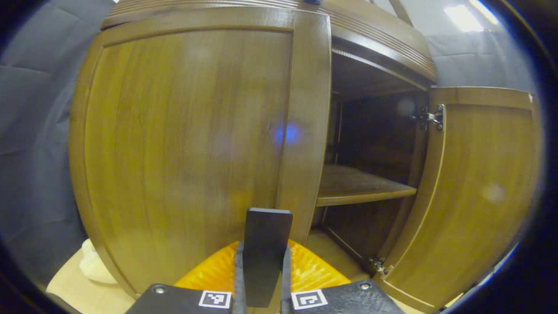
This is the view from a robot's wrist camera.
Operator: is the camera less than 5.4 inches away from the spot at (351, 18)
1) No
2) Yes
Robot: 1
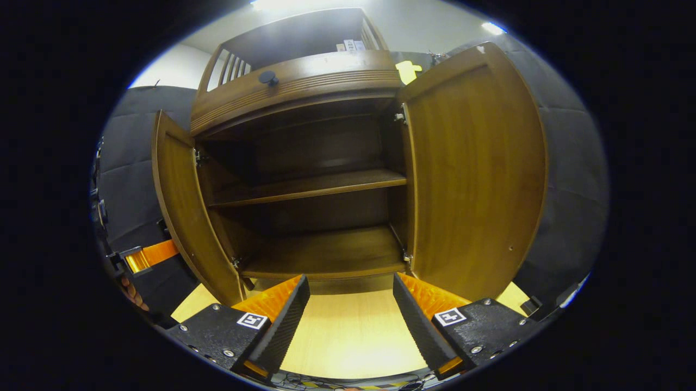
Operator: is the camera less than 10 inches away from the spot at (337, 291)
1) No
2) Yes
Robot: 1
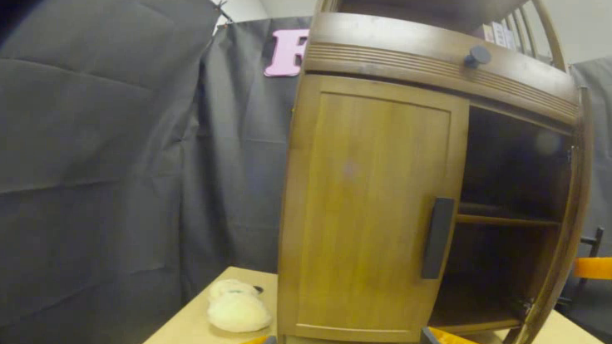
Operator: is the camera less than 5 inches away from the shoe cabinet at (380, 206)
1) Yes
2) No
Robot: 2
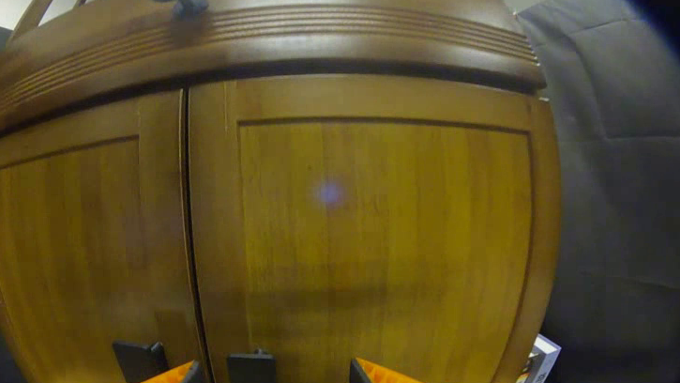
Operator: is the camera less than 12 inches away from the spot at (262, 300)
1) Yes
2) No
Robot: 1
